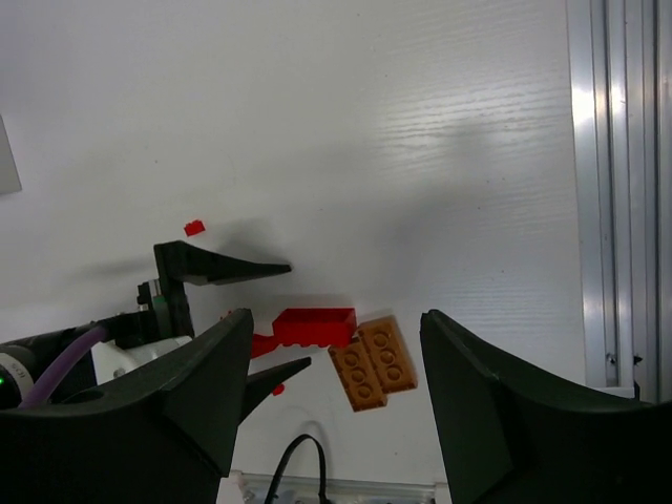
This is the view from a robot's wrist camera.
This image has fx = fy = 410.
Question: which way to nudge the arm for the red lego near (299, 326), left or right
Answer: left

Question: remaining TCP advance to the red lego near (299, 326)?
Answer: 0.097 m

